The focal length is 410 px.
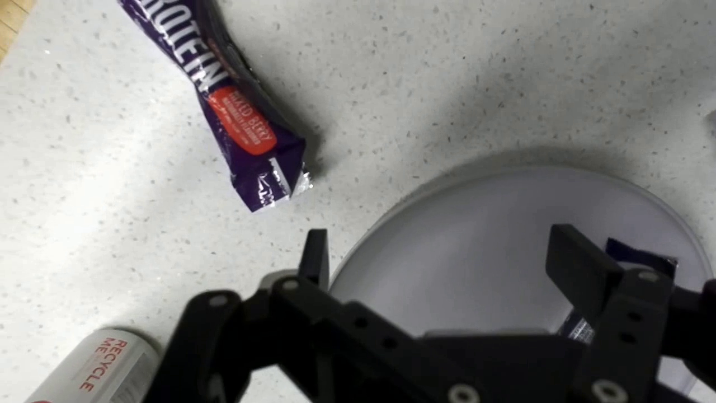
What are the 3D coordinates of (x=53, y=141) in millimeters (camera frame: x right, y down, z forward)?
(-173, -31, 230)

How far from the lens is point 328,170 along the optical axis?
240 mm

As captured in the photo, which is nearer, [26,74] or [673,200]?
[26,74]

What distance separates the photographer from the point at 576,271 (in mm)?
138

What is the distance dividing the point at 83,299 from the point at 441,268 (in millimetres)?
233

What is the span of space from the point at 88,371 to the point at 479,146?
26.0cm

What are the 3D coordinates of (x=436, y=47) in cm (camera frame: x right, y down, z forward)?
(4.0, -8.0, 21.8)

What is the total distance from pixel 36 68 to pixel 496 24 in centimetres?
24.4

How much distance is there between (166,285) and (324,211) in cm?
11.4

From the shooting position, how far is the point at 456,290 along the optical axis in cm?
26.8

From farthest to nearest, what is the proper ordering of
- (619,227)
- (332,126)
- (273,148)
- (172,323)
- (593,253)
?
(172,323), (619,227), (332,126), (273,148), (593,253)

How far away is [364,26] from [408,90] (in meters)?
0.041

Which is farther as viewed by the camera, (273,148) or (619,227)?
(619,227)

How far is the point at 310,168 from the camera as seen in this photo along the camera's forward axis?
9.42 inches

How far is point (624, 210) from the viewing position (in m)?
0.244

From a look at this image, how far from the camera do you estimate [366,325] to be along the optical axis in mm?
91

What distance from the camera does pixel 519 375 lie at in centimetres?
8.2

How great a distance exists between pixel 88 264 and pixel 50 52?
12.6 centimetres

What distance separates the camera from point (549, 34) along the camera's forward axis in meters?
0.217

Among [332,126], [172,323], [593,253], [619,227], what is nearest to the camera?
[593,253]

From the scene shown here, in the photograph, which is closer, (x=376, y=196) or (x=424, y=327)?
(x=376, y=196)

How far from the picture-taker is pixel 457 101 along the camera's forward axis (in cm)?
22.8

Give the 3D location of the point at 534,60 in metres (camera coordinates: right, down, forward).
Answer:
(0.094, -0.074, 0.222)
